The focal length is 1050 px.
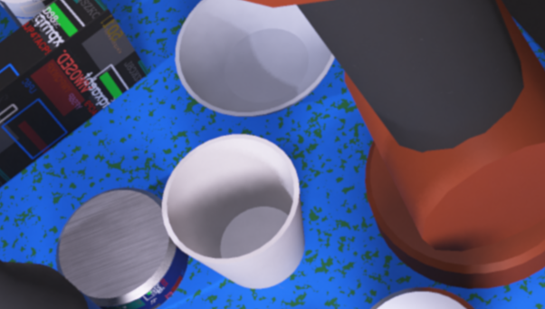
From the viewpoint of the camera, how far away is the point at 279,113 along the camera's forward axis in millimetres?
755

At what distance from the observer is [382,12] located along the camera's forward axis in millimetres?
427

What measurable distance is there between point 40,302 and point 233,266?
0.13 meters

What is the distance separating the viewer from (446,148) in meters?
0.55

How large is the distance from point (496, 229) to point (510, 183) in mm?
53

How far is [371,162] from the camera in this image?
680 millimetres

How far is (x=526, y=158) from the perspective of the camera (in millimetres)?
543

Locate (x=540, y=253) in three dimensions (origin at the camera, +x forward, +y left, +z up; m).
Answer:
(0.630, -0.161, -0.059)

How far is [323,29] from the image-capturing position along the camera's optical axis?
45.5 cm

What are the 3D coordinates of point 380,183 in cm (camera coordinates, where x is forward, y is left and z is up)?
(67.2, -6.9, -1.9)

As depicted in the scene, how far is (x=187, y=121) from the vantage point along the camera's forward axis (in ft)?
2.53

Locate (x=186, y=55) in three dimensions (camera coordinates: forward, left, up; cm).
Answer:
(76.4, 6.2, 7.2)

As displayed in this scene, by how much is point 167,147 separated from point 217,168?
0.309ft

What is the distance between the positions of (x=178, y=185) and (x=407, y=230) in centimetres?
14.6

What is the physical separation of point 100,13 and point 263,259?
8.47 inches

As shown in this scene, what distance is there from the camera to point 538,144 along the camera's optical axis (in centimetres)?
53.5

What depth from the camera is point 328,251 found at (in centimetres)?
69.7
